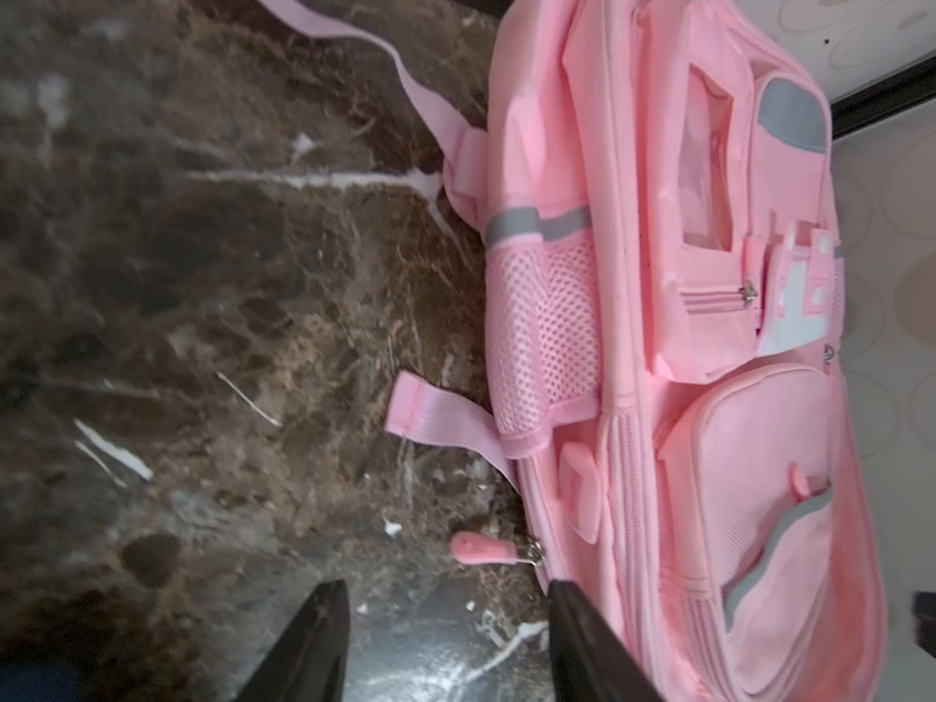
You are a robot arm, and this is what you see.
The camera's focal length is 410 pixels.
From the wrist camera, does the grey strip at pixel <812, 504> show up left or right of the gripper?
Right
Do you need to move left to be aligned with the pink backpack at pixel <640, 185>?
No
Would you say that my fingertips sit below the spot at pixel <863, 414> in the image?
Yes
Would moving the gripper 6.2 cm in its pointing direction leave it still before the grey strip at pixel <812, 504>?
Yes
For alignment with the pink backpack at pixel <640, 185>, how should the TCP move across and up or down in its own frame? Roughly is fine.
Right 8 cm and up 7 cm
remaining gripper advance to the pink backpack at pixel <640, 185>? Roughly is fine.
Around 12 cm
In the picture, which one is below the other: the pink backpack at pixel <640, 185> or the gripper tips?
The gripper tips
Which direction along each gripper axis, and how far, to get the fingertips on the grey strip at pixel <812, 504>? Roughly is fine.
Right 24 cm, down 11 cm and forward 14 cm
